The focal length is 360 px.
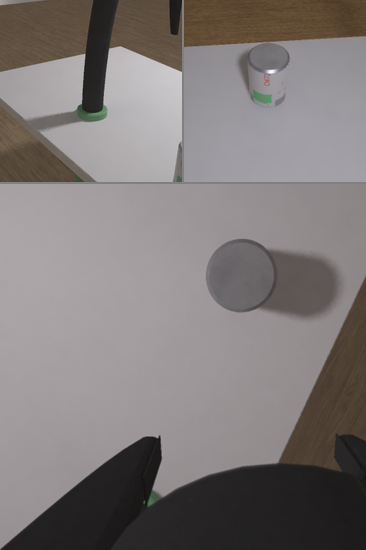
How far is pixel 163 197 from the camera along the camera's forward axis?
454 millimetres

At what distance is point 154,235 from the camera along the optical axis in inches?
18.41

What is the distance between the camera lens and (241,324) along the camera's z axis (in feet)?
1.58

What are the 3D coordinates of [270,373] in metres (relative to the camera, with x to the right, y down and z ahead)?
(0.124, 0.009, 0.494)

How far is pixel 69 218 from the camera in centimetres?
47.8

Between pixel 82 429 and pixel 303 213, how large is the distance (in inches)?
17.12

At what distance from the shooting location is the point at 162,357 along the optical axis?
1.671 ft

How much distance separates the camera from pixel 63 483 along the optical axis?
58.7 centimetres

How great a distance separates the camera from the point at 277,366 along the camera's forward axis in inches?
19.27

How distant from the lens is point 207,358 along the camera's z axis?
50.1 centimetres

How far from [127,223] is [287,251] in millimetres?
211

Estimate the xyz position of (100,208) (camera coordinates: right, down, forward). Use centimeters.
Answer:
(-10.4, -20.3, 46.9)

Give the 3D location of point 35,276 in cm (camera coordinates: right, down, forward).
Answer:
(-19.7, -12.2, 50.4)

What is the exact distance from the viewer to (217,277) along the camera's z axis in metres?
0.36
